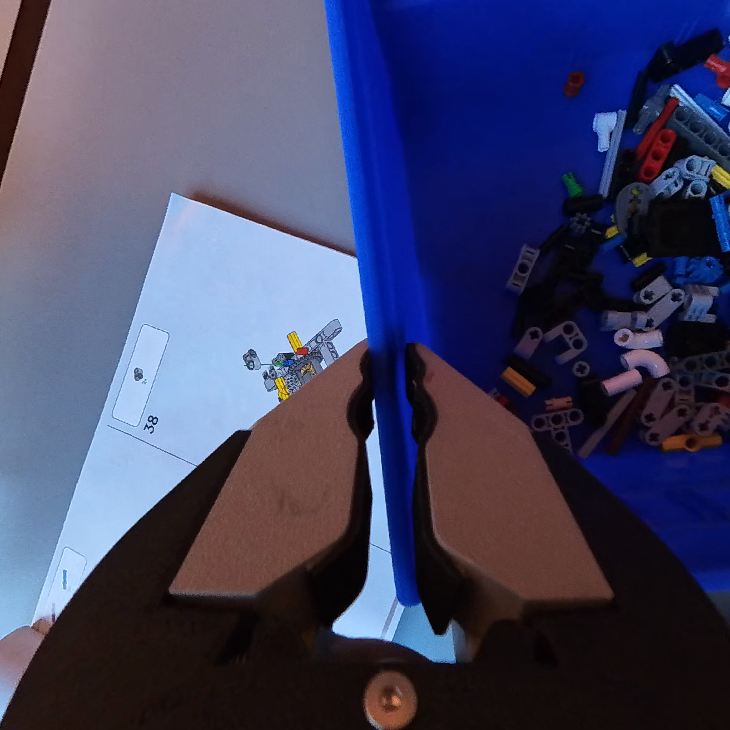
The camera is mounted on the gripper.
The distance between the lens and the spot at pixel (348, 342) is 23.3 centimetres.
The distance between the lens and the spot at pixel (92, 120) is 28.0 centimetres.
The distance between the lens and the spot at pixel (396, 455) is 13.2 centimetres.
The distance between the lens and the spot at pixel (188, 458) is 24.6 centimetres.
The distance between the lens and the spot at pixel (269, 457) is 8.9 centimetres.
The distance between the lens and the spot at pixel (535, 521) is 7.2 centimetres.
